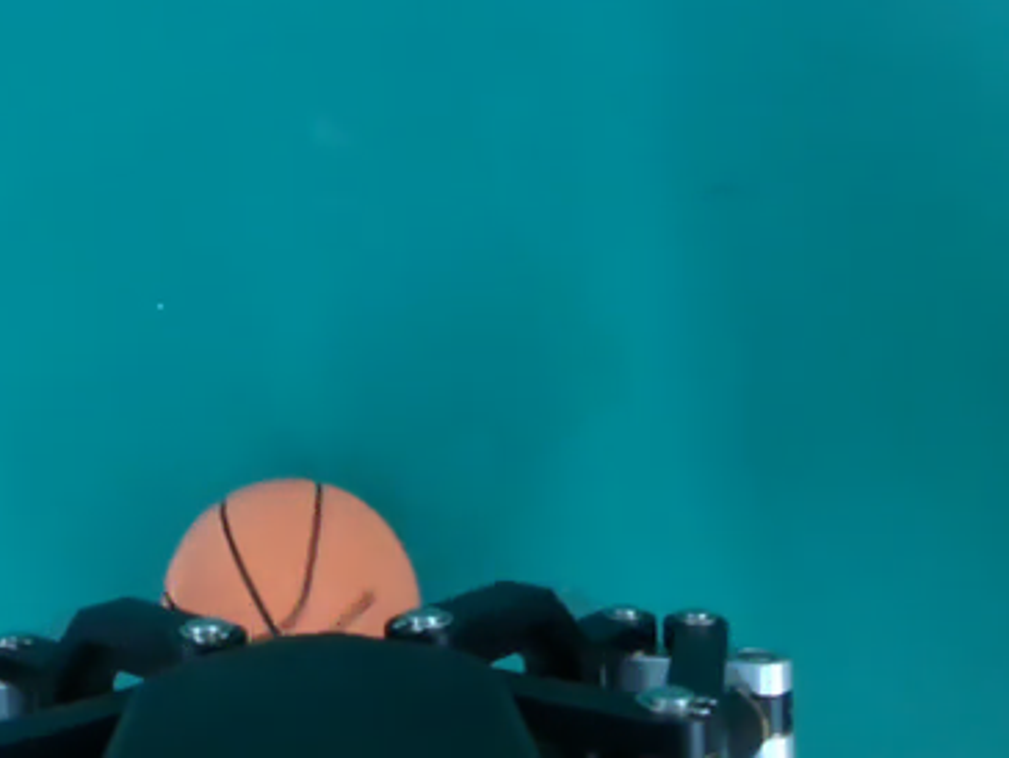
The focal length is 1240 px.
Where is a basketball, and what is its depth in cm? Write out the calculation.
Location: (291, 565)
Edge pixels: (171, 561), (404, 555)
Size in the image = sqrt((404 - 171)**2 + (561 - 555)**2) = 233 px
Real size ~ 5.2 cm
Distance from the camera = focal length * real size / size in the image = 1240 * 5.2 / 233 = 27.7 cm
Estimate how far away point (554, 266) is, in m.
0.316
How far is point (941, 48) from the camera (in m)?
0.313
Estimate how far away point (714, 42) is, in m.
0.313
